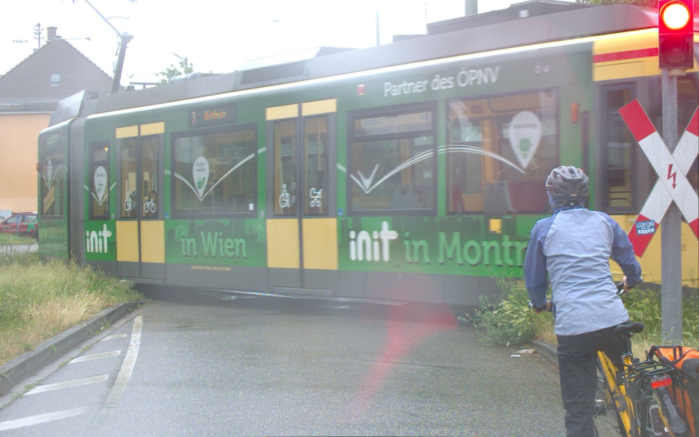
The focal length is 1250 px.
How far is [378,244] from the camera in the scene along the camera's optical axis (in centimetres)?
1473

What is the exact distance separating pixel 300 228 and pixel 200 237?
8.01ft

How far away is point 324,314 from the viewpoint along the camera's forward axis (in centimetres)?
1596

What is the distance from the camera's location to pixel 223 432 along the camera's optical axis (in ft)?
26.3

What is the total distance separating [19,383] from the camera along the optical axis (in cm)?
973

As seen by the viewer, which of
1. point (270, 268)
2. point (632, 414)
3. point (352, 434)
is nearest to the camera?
point (632, 414)

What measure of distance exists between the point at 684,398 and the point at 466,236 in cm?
819

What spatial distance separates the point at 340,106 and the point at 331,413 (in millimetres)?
7156

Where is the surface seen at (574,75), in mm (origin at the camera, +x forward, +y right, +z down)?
(12357, 2252, -1363)

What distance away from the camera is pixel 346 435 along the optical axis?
26.0 ft

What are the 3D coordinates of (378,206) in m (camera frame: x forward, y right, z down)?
(15.57, 0.39, -0.10)

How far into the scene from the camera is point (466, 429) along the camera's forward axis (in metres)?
8.17

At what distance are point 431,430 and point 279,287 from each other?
27.5 ft

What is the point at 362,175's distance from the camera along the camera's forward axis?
592 inches

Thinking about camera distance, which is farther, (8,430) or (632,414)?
(8,430)

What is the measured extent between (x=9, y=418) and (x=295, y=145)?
8.53 m

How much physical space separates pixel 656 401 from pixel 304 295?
1056 cm

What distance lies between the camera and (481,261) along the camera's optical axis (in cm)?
1330

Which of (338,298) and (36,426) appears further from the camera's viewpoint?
(338,298)

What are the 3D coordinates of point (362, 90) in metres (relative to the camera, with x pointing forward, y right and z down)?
(15.00, 0.18, -1.48)

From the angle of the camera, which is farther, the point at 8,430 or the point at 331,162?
the point at 331,162

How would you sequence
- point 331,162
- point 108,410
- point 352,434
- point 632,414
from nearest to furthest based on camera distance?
point 632,414, point 352,434, point 108,410, point 331,162

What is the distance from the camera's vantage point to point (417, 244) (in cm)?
1414
